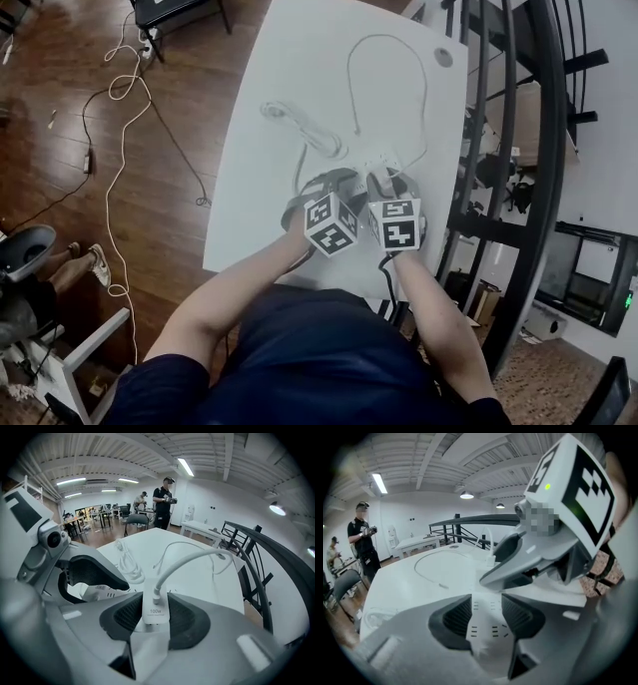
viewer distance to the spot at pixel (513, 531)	4.9 in
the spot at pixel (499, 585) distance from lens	4.3 in
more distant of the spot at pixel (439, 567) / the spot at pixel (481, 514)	The spot at pixel (481, 514)
